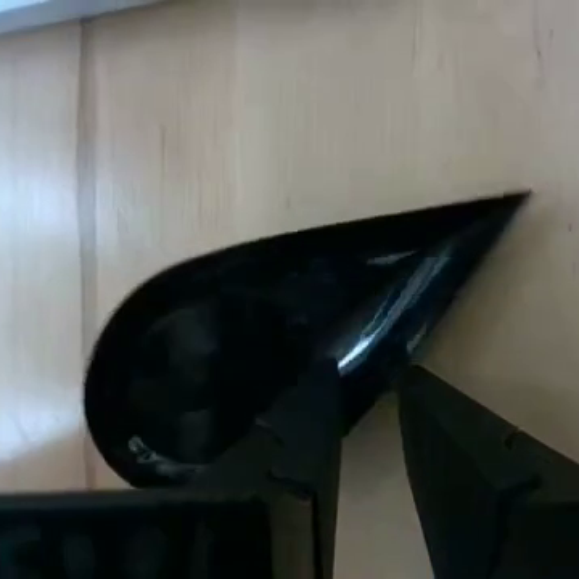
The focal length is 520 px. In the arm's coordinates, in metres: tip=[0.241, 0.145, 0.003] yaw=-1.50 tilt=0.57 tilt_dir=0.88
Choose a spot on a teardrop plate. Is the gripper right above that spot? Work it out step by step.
Teardrop plate: pixel (277, 344)
Spot straight below the gripper: (375, 384)
Offset right in the picture ≈ -0.013 m
Offset up in the picture ≈ 0.009 m
Picture right, in the arm's axes = (cos(yaw), sin(yaw)) = (cos(-1.50), sin(-1.50)) = (0.071, -0.997)
Picture up, in the arm's axes = (-sin(yaw), cos(yaw)) = (0.997, 0.071)
Move = offset right · picture right + offset up · picture up = -0.013 · (0.071, -0.997) + 0.009 · (0.997, 0.071) = (0.008, 0.014) m
Goal = tip + move = (0.241, 0.145) + (0.008, 0.014) = (0.249, 0.159) m
Distance to move = √(0.008² + 0.014²) = 0.016 m
Lined up (within 0.02 m)? 0.016 < 0.02, so yes
